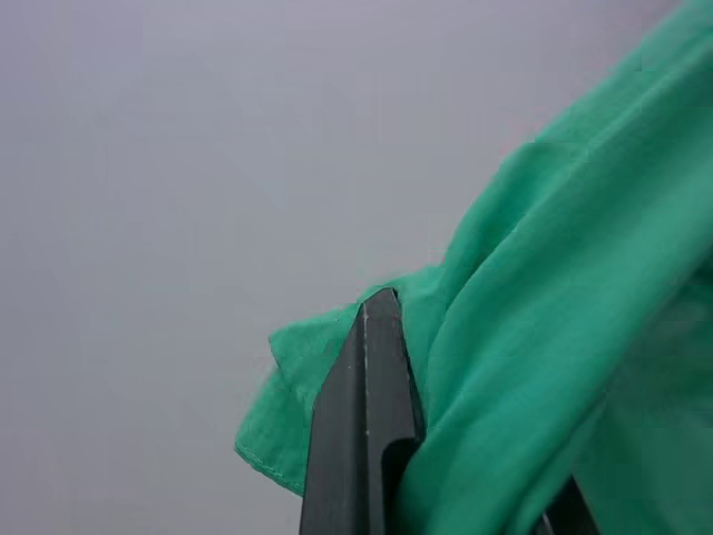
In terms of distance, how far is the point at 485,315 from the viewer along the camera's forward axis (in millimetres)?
71

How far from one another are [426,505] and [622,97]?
3.26 inches

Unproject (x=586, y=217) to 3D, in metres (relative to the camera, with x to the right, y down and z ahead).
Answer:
(0.038, -0.008, 0.072)

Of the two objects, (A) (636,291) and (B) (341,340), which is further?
(B) (341,340)

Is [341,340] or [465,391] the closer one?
[465,391]

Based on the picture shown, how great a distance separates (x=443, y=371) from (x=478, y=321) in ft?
0.034

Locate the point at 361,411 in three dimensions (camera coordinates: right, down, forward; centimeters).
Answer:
(0.1, 2.2, 6.6)

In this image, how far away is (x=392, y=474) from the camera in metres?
0.062

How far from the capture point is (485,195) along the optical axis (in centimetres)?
9.2

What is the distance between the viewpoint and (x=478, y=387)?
0.210 ft

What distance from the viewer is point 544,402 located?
0.062 m

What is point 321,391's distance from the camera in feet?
0.281

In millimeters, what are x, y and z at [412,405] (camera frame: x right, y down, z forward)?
(8, 20, 64)

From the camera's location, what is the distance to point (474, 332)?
0.231 ft

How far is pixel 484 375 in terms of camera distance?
0.065 metres

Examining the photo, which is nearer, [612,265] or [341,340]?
[612,265]

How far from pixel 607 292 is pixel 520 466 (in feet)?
0.101

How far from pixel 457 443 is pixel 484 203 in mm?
49

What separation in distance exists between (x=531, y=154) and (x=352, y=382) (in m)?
0.059

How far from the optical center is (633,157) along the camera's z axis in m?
0.075
